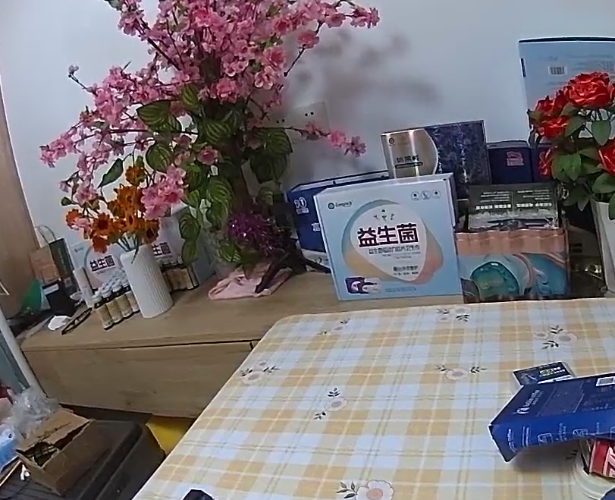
Camera distance of the surface at (x=396, y=237)? Use centimetres.
90.3
Estimate the distance from the camera to the surface at (x=325, y=76). Use centimetres.
114.9
Could you estimate how far the surface at (x=265, y=248) is from the camera? Use centimetres.
121.3
